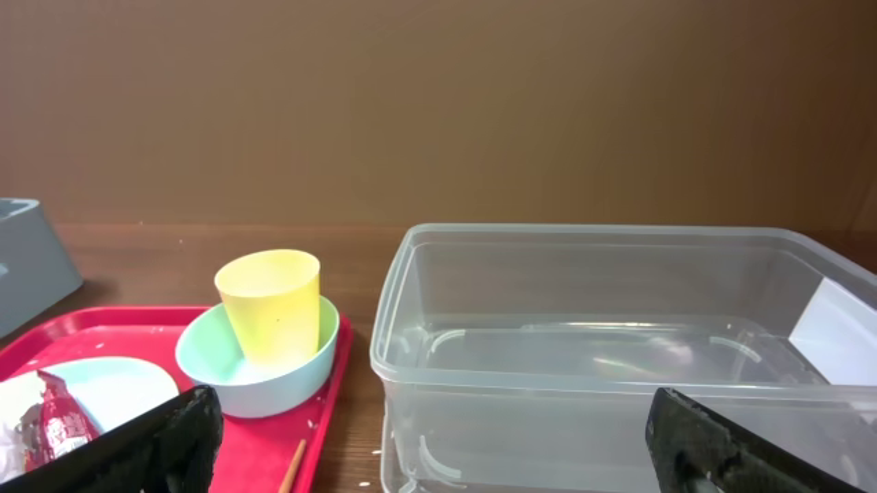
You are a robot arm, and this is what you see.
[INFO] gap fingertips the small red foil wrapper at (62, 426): 32 cm.
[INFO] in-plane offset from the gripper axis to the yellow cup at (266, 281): 13 cm to the left, 10 cm down.
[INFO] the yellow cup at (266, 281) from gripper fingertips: 28 cm.
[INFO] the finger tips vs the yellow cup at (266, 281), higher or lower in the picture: Lower.
